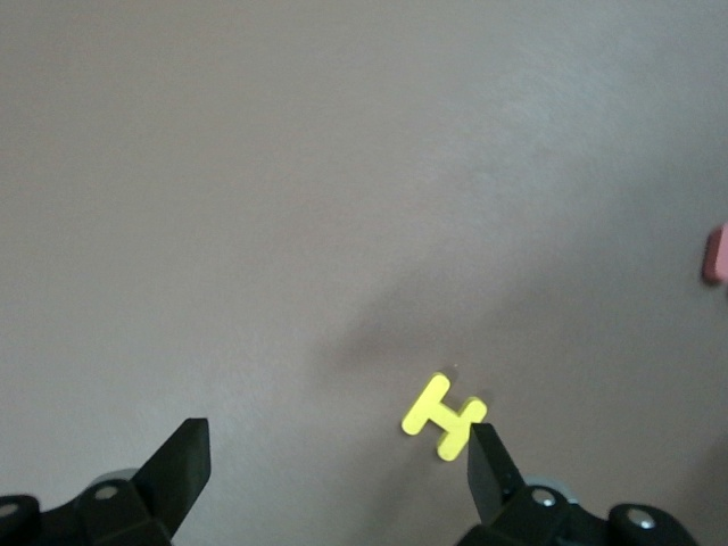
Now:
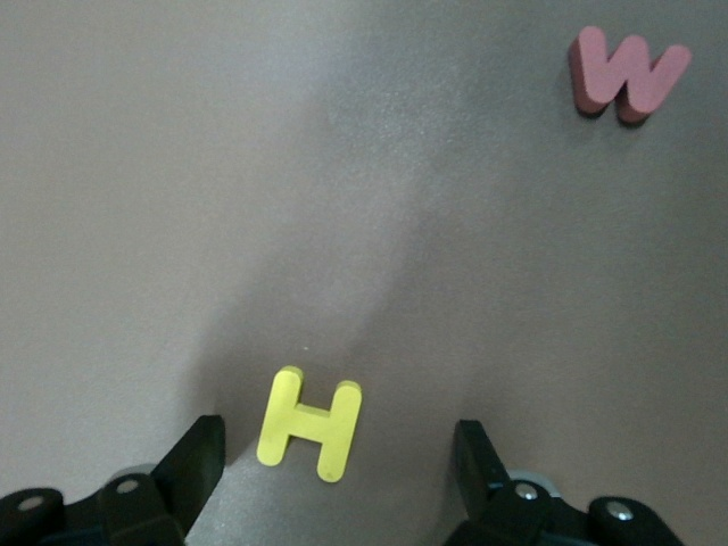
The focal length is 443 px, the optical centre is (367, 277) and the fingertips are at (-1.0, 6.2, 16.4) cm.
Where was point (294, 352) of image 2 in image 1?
[446, 363]
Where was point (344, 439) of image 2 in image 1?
[464, 435]
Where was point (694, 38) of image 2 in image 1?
out of view
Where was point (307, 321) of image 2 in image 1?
[458, 344]
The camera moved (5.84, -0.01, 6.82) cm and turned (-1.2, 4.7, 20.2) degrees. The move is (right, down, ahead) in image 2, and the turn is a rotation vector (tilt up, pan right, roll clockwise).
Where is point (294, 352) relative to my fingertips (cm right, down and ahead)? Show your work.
Same point in image 1: (446, 363)
Lens distortion: small
Without the rotation = (446, 363) rotated by (1.2, -4.7, -20.2) degrees = (432, 327)
Parallax in x = 432 - 294 = 138 px
Pixels from centre = 432 - 367 = 65 px
Depth = (focal length * move right - pixels from centre * move ahead) / parallax = (443 * 5.84 - 65 * 6.82) / 138 = (2587.12 - 443.3) / 138 = 2143.82 / 138 = 15.5 cm
Right of the camera = (x - centre x) * depth / focal length = (294 - 367) * 15.5 / 443 = -2.6 cm
Down from the camera = (y - centre y) * depth / focal length = (352 - 277) * 15.5 / 443 = 2.6 cm
From the fingertips = (right, down, depth) - fingertips = (-2.6, 2.6, 15.5) - (-1.0, 6.2, 16.4) = (-1.6, -3.6, -0.9) cm
Would the fingertips close on that exact spot? no
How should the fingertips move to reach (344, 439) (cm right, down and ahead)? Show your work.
Same point in image 1: (464, 435)
Lens distortion: small
Without the rotation = (464, 435) rotated by (1.2, -4.7, -20.2) degrees = (472, 386)
Parallax in x = 472 - 344 = 128 px
Pixels from centre = 472 - 367 = 105 px
Depth = (focal length * move right - pixels from centre * move ahead) / parallax = (443 * 5.84 - 105 * 6.82) / 128 = (2587.12 - 716.1) / 128 = 1871.02 / 128 = 14.6 cm
Right of the camera = (x - centre x) * depth / focal length = (344 - 367) * 14.6 / 443 = -0.8 cm
Down from the camera = (y - centre y) * depth / focal length = (439 - 277) * 14.6 / 443 = 5.3 cm
From the fingertips = (right, down, depth) - fingertips = (-0.8, 5.3, 14.6) - (-1.0, 6.2, 16.4) = (0.2, -0.9, -1.8) cm
Would the fingertips close on that exact spot? yes
